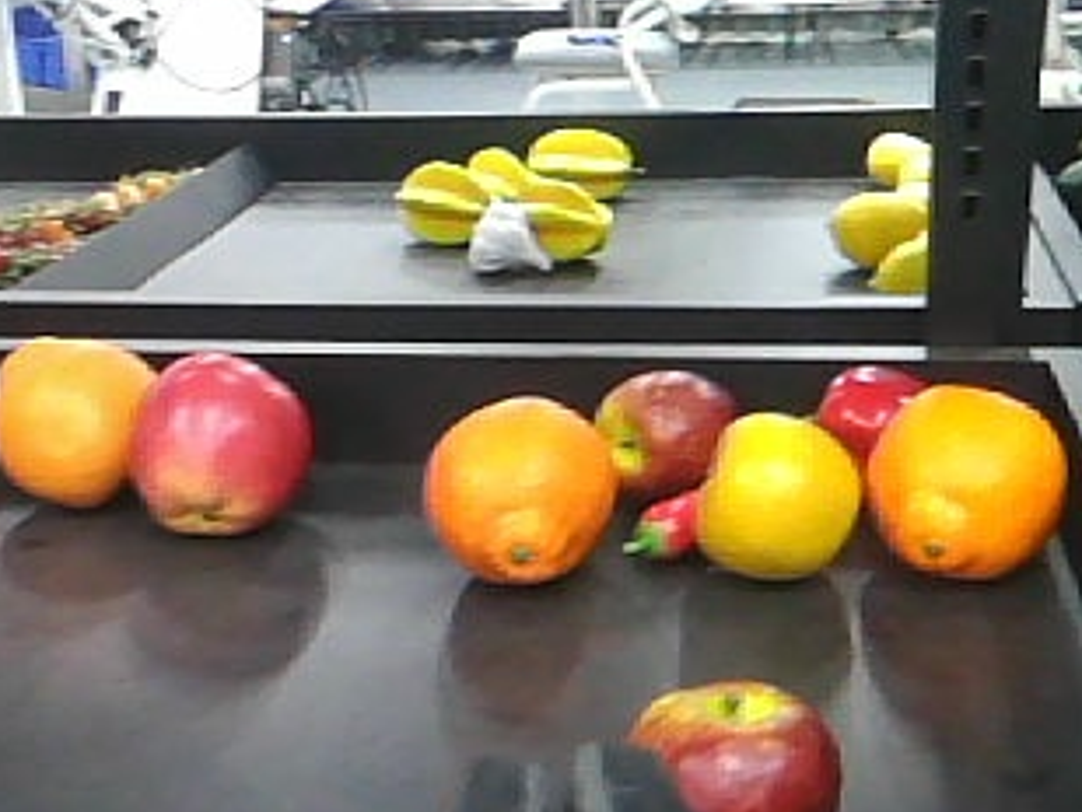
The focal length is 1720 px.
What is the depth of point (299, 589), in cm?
85.4
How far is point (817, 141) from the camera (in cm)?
172.8
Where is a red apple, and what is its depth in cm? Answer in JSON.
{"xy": [225, 439], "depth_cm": 88.7}
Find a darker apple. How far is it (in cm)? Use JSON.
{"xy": [660, 421], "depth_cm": 90.5}
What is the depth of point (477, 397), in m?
1.003
